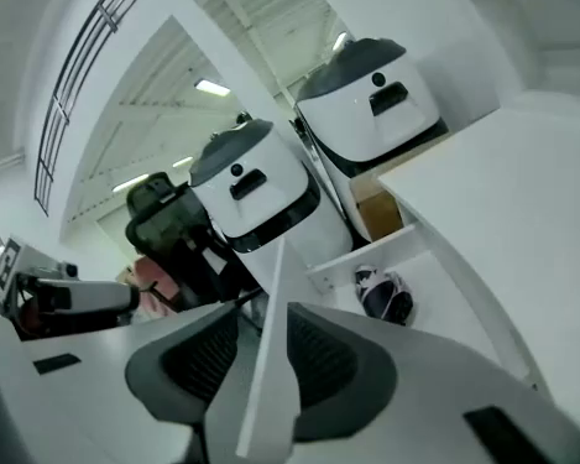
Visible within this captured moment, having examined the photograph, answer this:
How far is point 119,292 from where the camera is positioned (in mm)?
111

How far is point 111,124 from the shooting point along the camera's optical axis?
1.550 m

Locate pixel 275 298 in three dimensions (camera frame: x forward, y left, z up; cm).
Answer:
(30.6, 2.3, -11.2)

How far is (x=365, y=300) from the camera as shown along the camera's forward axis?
0.356 m

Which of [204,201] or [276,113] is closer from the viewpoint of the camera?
[204,201]

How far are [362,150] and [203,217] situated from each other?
0.953 metres

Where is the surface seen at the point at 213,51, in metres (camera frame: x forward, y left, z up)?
(0.955, 0.537, 1.372)

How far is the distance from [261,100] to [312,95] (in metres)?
0.760

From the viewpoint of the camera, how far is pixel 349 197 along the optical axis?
920 mm

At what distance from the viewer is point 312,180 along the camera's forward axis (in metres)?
0.872

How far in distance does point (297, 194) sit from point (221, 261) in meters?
0.593

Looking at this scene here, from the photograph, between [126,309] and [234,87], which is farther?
[234,87]

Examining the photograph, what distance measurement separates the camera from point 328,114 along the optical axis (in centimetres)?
65.3

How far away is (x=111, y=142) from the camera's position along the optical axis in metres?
1.934

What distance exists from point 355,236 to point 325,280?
0.706 metres

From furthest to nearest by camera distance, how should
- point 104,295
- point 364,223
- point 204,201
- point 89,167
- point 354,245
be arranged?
point 89,167 → point 354,245 → point 204,201 → point 364,223 → point 104,295

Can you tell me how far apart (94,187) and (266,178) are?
4241 mm

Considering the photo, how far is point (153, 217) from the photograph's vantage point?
76.6cm

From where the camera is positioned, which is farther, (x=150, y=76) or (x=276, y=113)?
(x=150, y=76)

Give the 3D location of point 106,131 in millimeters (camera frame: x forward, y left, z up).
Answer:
(1577, 2461, 1322)

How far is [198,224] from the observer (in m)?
1.052

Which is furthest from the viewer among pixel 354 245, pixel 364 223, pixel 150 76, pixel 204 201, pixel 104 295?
pixel 150 76

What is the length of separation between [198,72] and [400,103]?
308.3 cm
